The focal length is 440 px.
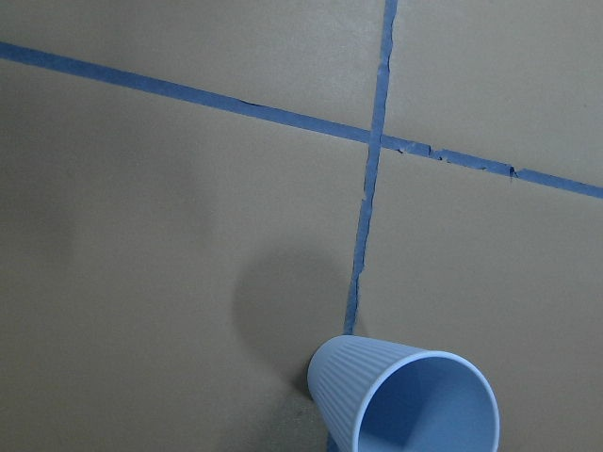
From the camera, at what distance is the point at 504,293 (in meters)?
0.36

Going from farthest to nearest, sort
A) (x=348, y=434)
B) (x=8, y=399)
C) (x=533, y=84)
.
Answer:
(x=533, y=84) > (x=8, y=399) > (x=348, y=434)

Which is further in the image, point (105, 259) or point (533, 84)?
point (533, 84)

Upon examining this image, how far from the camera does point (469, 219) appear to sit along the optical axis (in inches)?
13.92

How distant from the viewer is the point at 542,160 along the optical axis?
377mm

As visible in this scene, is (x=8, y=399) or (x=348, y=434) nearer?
(x=348, y=434)

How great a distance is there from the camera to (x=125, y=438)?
0.27m

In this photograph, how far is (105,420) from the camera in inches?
10.67

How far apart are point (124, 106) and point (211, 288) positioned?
0.13 meters

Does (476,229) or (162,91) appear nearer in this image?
(162,91)

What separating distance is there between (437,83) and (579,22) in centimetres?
16.7

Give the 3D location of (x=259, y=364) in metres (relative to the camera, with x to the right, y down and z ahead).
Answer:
(-0.029, 0.093, 0.300)

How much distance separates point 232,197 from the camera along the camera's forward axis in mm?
298

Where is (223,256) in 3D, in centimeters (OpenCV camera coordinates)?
(-5.3, 1.9, 29.5)

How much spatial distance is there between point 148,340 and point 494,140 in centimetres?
30.6

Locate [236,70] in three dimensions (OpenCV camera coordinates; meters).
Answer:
(-0.045, -0.109, 0.301)

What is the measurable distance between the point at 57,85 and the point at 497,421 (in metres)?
0.32

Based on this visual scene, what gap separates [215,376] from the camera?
0.956ft

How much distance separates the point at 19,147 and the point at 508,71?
36.9cm

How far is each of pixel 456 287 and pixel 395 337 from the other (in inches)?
2.57

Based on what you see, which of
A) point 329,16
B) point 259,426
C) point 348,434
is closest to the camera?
point 348,434

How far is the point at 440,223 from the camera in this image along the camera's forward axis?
345mm

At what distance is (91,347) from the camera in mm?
270
